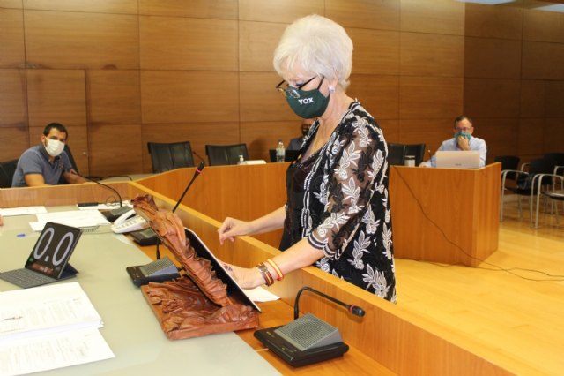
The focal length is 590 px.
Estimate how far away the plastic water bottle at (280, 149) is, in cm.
650.0
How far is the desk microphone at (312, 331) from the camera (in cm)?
128.8
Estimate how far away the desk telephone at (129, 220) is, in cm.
268.9
